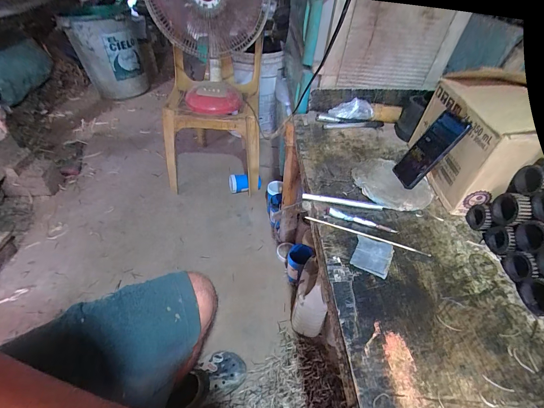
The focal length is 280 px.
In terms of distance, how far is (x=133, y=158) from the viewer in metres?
1.539

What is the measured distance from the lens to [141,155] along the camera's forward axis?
154.5 cm

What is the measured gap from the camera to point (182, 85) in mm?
1181

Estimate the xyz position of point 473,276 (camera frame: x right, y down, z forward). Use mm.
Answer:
(339, 122, 469)

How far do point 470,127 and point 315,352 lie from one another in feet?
2.337

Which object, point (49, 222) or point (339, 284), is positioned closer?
point (339, 284)

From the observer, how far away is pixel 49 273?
3.233ft

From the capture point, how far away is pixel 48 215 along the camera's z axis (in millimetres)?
1137

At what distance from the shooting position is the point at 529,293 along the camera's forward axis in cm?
43.7

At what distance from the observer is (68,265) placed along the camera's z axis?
1008 millimetres

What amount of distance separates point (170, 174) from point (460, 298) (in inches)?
48.02

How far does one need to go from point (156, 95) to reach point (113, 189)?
1019mm

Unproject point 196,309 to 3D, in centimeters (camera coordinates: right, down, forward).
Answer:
(-11.5, 16.0, 42.1)

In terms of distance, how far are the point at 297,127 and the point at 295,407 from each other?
0.759m

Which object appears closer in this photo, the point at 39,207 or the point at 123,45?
the point at 39,207

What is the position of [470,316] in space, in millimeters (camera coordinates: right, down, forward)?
(296, 167, 414)

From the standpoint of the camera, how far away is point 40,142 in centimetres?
156.6

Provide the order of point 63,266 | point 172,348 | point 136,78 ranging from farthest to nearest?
1. point 136,78
2. point 63,266
3. point 172,348

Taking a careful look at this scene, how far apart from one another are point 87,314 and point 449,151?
2.221 ft

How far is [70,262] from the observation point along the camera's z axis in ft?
3.330

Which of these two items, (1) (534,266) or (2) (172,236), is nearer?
(1) (534,266)

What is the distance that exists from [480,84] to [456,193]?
0.238m

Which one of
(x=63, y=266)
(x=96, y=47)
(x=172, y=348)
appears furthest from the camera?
(x=96, y=47)
